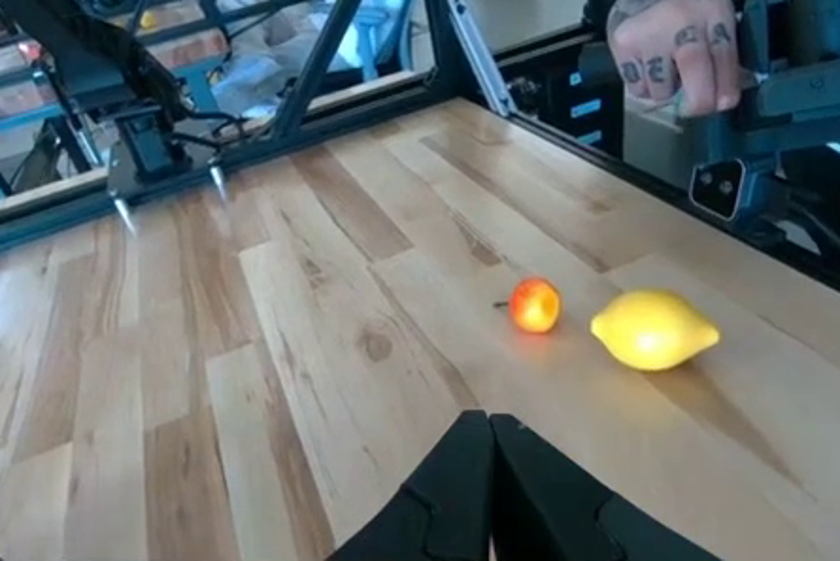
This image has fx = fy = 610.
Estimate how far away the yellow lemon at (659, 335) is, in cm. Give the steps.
Real size ≈ 4.6 cm
Edges: (621, 297), (684, 360)
Apparent size = √((684 − 621)² + (360 − 297)²) = 89 px
Distance from the camera = focal length × real size / apparent size = 610 × 4.6 / 89 = 31.5 cm
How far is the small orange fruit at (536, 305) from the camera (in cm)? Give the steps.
Real size ≈ 3.2 cm
Edges: (536, 278), (536, 331)
Apparent size = 331 − 278 = 53 px
Distance from the camera = focal length × real size / apparent size = 610 × 3.2 / 53 = 36.8 cm
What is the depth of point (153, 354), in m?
0.445
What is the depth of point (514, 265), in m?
0.445
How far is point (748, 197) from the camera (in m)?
0.404
